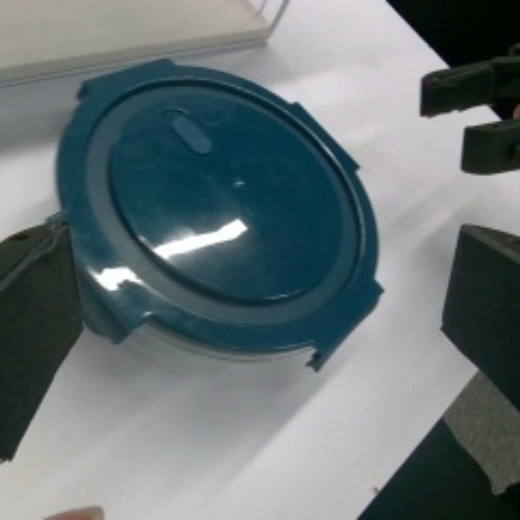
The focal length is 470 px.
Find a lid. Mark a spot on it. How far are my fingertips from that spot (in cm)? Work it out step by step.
Where the fingertips would meet: at (274, 268), depth ≈ 11.2 cm
Lid: at (217, 211), depth ≈ 19.4 cm
Forward = object depth − fingertip depth = 19.4 − 11.2 = 8.2 cm
Right of the fingertips ≈ -1.6 cm
Down from the fingertips ≈ -2.2 cm
Total distance = √(forward² + right² + down²) = √(8.2² + (-1.6)² + (-2.2)²) = 8.6 cm
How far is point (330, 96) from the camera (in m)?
0.393
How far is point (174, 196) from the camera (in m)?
0.189
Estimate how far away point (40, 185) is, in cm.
24.7
